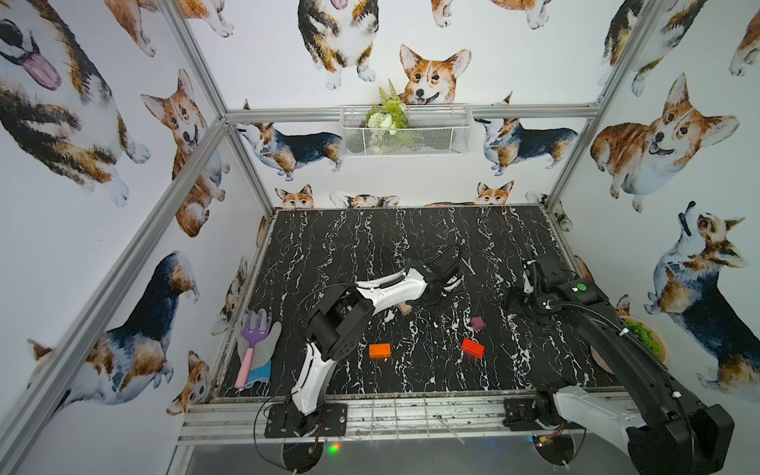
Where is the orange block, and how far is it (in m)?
(377, 351), 0.851 m
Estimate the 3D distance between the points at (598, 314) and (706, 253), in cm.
40.1
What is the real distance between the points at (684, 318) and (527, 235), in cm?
51.2
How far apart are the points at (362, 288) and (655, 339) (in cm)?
79.4
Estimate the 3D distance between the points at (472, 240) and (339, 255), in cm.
50.4
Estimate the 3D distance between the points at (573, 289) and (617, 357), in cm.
12.3
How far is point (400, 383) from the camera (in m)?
0.813
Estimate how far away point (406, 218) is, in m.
1.209
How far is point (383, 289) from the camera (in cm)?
57.1
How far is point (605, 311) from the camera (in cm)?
50.8
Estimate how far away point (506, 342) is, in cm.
88.2
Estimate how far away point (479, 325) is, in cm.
89.5
